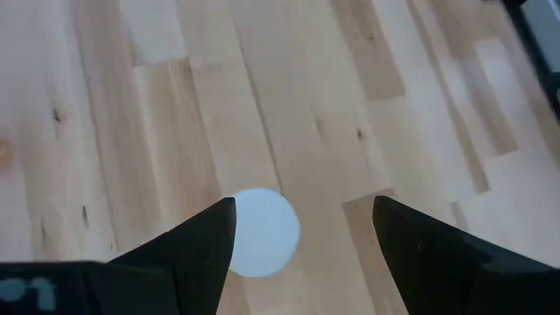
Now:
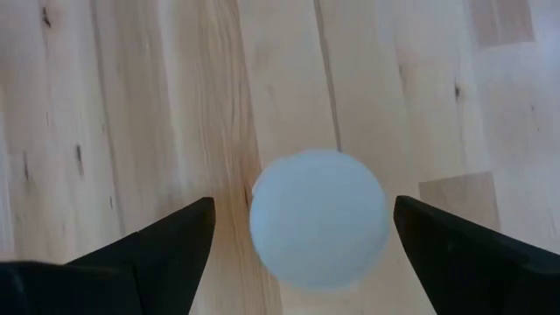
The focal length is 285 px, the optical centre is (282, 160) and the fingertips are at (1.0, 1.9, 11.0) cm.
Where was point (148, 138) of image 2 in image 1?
[137, 194]
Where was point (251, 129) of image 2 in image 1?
[214, 176]
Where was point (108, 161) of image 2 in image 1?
[108, 215]
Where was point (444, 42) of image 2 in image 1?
[345, 101]
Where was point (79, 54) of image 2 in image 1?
[82, 140]
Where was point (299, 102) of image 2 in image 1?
[247, 154]
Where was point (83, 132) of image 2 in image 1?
[87, 197]
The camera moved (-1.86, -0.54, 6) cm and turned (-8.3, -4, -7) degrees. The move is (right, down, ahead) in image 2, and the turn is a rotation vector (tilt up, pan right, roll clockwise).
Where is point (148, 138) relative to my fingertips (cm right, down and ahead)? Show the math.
Same point in image 1: (137, 194)
Lens distortion: small
With the camera's turn undone = (137, 194) rotated by (8.3, 4, 7) degrees = (161, 136)
Disparity in x = 161 − 148 = 13 px
Pixels from centre = 161 − 282 = -121 px
Depth = (focal length × move right − pixels from centre × move ahead) / disparity = (285 × (-1.86) − (-121) × 6) / 13 = (-530.1 − (-726)) / 13 = 195.9 / 13 = 15.1 cm
Right of the camera = (x − centre x) × depth / focal length = (148 − 282) × 15.1 / 285 = -7.1 cm
Down from the camera = (y − centre y) × depth / focal length = (138 − 160) × 15.1 / 285 = -1.2 cm
From the fingertips = (right, down, depth) − fingertips = (-7.1, -1.2, 15.1) − (1.0, 1.9, 11.0) = (-8.1, -3.1, 4.1) cm
Would the fingertips close on that exact spot? no
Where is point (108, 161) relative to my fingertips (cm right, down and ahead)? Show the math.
Same point in image 1: (108, 215)
Lens distortion: small
With the camera's turn undone = (108, 215) rotated by (8.3, 4, 7) degrees = (133, 153)
Disparity in x = 133 − 108 = 25 px
Pixels from centre = 133 − 282 = -149 px
Depth = (focal length × move right − pixels from centre × move ahead) / disparity = (285 × (-1.86) − (-149) × 6) / 25 = (-530.1 − (-894)) / 25 = 363.9 / 25 = 14.6 cm
Right of the camera = (x − centre x) × depth / focal length = (108 − 282) × 14.6 / 285 = -8.9 cm
Down from the camera = (y − centre y) × depth / focal length = (161 − 160) × 14.6 / 285 = 0.1 cm
From the fingertips = (right, down, depth) − fingertips = (-8.9, 0.1, 14.6) − (1.0, 1.9, 11.0) = (-9.9, -1.8, 3.6) cm
Would the fingertips close on that exact spot? no
